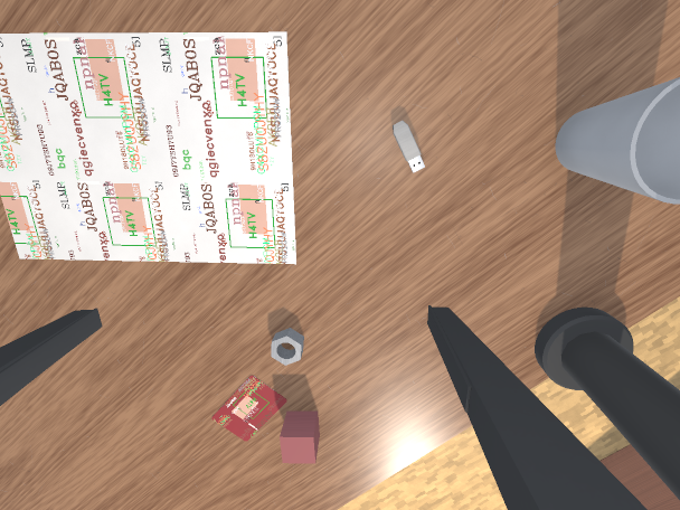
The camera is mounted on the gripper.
Q: Seen from the camera, which is farther off, the spot at (98, 453) or the cube at (300, 436)?
1: the spot at (98, 453)
2: the cube at (300, 436)
A: 1
Q: Quick one: depth of the nut at (284, 352)?
1: 194 mm
2: 373 mm
3: 717 mm
A: 2
Q: the card at (248, 408) vs the USB stick at (408, 145), which is further away
1: the USB stick
2: the card
A: 2
Q: Is the spot at (219, 496) out past 860 mm from the camera?
1: Yes
2: No
A: 2
Q: how far away is the cup at (671, 140) from the camera in this shot
1: 94 mm
2: 150 mm
3: 238 mm
A: 3
